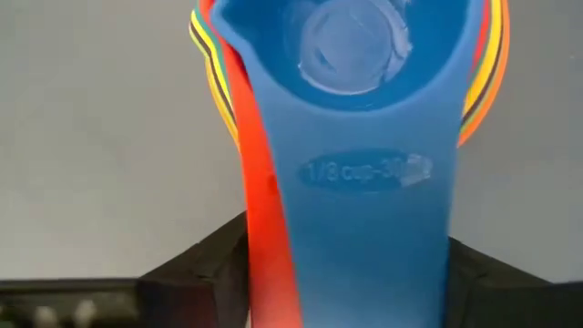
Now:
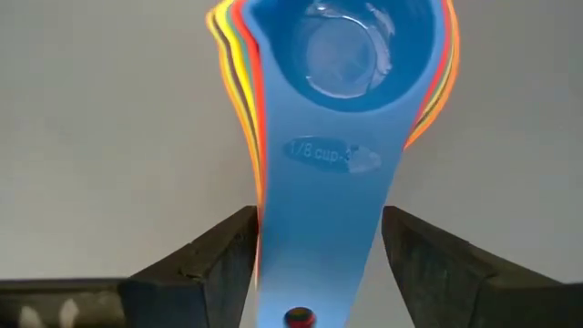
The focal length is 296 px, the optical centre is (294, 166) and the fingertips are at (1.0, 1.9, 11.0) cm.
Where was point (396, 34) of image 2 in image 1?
[414, 3]
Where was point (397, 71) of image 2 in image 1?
[421, 51]
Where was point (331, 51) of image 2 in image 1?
[329, 36]
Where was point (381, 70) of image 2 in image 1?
[399, 52]
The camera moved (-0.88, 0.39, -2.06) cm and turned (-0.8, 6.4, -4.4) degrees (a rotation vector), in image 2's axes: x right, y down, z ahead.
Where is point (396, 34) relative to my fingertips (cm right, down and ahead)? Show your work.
Same point in image 1: (414, 3)
Lens distortion: small
Corrected for the turn = (414, 3) rotated by (0.8, -6.4, 4.4) degrees = (389, 12)
Shift in y = 12 − 34 = -22 px
Pixels from centre = 12 − 166 = -154 px
Depth = (focal length × move down − pixels from centre × move ahead) ÷ shift = (296 × 0.39 − (-154) × (-2.06)) ÷ (-22) = (115.44 − 317.24) ÷ (-22) = -201.8 ÷ (-22) = 9.2 cm
Right of the camera = (x − centre x) × depth ÷ focal length = (396 − 294) × 9.2 ÷ 296 = 3.2 cm
Down from the camera = (y − centre y) × depth ÷ focal length = (34 − 166) × 9.2 ÷ 296 = -4.1 cm
From the fingertips = (right, down, depth) − fingertips = (3.2, -4.1, 9.2) − (1.0, 1.9, 11.0) = (2.2, -6.0, -1.8) cm
If I closed now, would that point be between the fingertips? no
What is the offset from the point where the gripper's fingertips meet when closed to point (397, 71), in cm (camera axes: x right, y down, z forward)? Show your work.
Same point in image 1: (421, 51)
Lens distortion: small
Corrected for the turn = (421, 51) rotated by (0.8, -6.4, 4.4) degrees = (392, 60)
Shift in y = 60 − 71 = -11 px
Pixels from centre = 60 − 166 = -106 px
Depth = (focal length × move down − pixels from centre × move ahead) ÷ shift = (296 × 0.39 − (-106) × (-2.06)) ÷ (-11) = (115.44 − 218.36) ÷ (-11) = -102.92 ÷ (-11) = 9.4 cm
Right of the camera = (x − centre x) × depth ÷ focal length = (397 − 294) × 9.4 ÷ 296 = 3.3 cm
Down from the camera = (y − centre y) × depth ÷ focal length = (71 − 166) × 9.4 ÷ 296 = -3.0 cm
From the fingertips = (right, down, depth) − fingertips = (3.3, -3.0, 9.4) − (1.0, 1.9, 11.0) = (2.3, -4.9, -1.6) cm
If I closed now, would that point be between the fingertips? no
